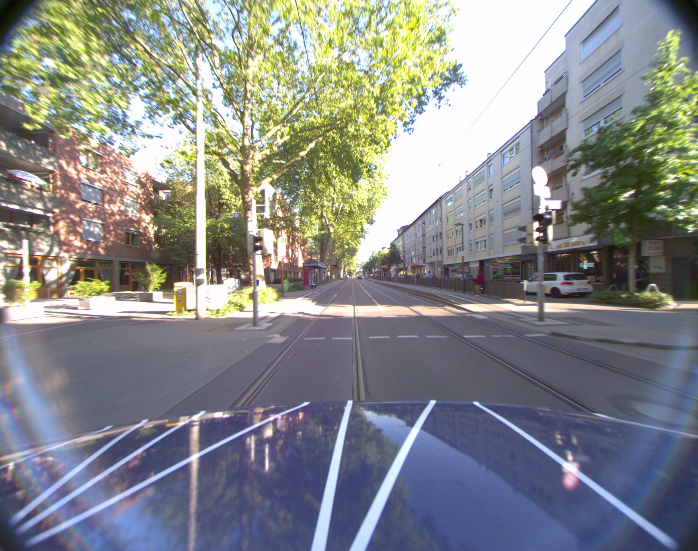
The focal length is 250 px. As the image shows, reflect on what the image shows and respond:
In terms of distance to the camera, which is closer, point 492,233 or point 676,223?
point 676,223

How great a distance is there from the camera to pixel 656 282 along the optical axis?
42.6 feet

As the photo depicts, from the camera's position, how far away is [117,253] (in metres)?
22.7

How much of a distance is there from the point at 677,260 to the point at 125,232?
39.8 metres

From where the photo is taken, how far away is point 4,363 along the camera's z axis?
515cm

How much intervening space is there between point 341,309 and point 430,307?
14.6 feet

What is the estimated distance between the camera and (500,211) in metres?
26.6

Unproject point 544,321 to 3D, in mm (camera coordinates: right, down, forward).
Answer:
(5732, 1275, 7249)

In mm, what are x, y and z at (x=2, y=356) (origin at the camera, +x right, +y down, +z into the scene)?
(-7992, 1800, 5624)

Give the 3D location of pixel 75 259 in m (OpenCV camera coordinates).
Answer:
(-21.78, -1.46, 19.45)

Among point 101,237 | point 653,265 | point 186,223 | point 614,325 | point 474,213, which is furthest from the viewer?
point 474,213

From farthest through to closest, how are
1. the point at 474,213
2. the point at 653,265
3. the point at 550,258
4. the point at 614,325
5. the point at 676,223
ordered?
the point at 474,213
the point at 550,258
the point at 653,265
the point at 676,223
the point at 614,325

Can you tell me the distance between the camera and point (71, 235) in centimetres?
1902

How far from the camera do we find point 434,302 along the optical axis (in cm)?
1389

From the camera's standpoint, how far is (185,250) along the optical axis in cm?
2196

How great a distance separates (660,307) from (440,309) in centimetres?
810

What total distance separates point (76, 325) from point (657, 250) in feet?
87.3

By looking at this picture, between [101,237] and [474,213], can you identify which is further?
[474,213]

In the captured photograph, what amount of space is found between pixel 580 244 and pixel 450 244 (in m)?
25.5

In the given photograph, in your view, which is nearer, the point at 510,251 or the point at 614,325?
the point at 614,325

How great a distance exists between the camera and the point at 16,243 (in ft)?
52.2

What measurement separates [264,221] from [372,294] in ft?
43.9

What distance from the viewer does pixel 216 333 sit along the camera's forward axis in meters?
7.41
